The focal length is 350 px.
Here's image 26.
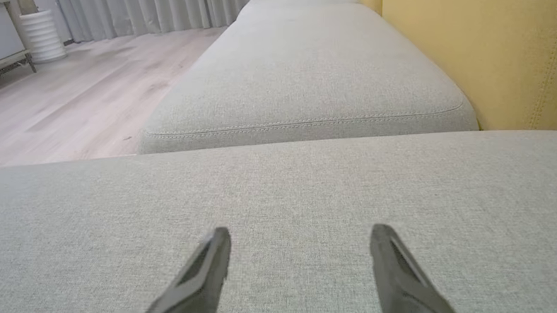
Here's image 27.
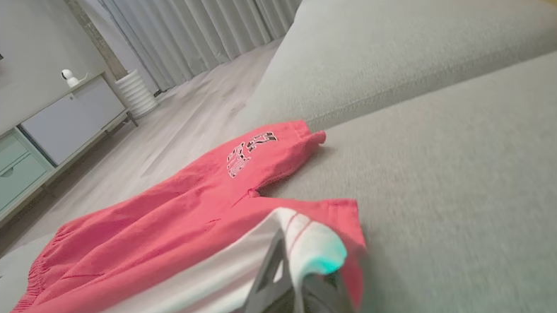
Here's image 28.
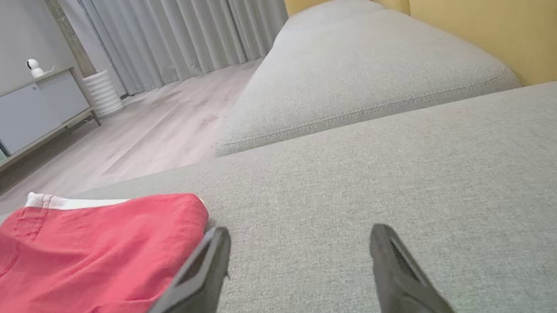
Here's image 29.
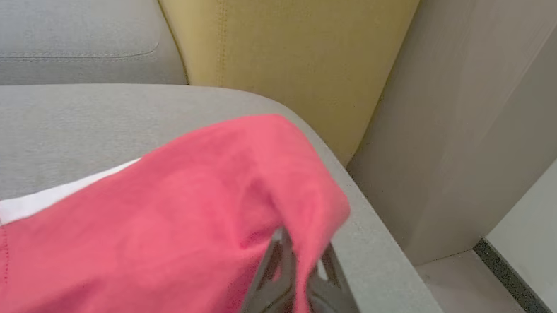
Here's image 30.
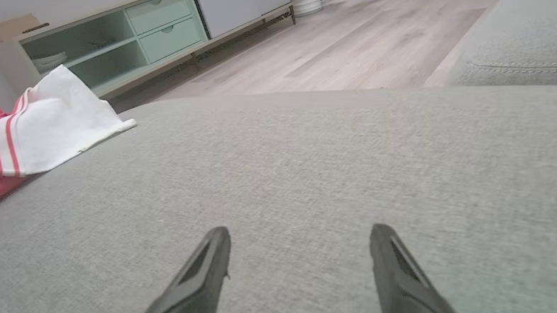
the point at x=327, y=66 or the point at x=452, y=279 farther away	The point at x=327, y=66.
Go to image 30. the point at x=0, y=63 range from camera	6 feet.
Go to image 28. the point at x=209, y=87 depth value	10 feet.
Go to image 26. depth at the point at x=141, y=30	12 feet.
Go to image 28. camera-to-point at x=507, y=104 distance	1 foot.
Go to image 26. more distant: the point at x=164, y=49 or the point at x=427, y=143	The point at x=164, y=49.
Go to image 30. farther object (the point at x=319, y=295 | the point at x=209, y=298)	The point at x=319, y=295.
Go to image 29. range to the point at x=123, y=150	1 foot.
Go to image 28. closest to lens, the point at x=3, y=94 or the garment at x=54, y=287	The garment at x=54, y=287.
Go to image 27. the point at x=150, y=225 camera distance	1 foot.
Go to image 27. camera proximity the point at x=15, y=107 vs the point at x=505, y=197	The point at x=505, y=197.
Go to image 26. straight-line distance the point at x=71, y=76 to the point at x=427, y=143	9 feet.
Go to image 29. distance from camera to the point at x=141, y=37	2 feet.
